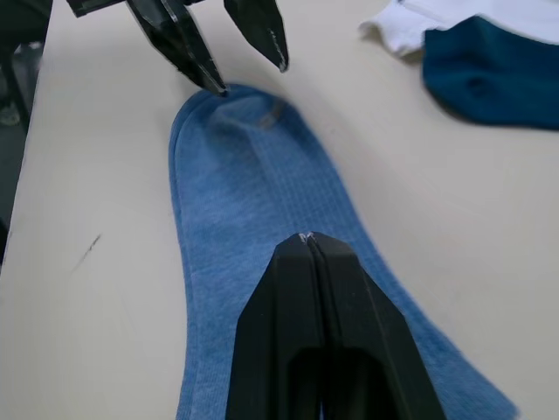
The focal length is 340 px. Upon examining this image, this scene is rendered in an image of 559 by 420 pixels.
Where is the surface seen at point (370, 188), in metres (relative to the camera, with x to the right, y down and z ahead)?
(0.046, -0.011, 0.170)

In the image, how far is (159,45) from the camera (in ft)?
0.52

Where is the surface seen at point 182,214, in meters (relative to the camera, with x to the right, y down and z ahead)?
(-0.046, 0.002, 0.165)

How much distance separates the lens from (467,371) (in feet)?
0.38

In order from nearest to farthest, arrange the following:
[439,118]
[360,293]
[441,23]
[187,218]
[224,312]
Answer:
[360,293]
[224,312]
[187,218]
[439,118]
[441,23]

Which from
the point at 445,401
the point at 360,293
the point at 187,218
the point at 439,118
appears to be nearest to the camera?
the point at 360,293

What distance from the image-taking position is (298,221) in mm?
156

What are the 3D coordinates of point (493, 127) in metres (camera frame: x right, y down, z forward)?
(0.123, -0.047, 0.191)

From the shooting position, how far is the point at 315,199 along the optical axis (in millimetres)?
163

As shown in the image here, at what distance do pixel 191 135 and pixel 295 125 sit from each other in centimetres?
6.1

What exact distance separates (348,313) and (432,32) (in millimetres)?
224

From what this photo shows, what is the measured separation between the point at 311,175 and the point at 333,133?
38 mm

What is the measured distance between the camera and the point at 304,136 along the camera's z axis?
0.635 feet

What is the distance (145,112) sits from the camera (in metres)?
0.23

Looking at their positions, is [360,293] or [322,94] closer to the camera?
[360,293]

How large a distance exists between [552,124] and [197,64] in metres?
0.19

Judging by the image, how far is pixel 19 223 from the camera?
0.18m

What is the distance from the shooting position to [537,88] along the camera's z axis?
196 millimetres

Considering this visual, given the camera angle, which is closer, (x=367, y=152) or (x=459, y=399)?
(x=459, y=399)

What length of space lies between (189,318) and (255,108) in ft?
0.42

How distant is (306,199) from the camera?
0.535 feet

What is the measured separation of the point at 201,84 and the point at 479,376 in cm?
15.7

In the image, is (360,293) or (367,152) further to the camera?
(367,152)
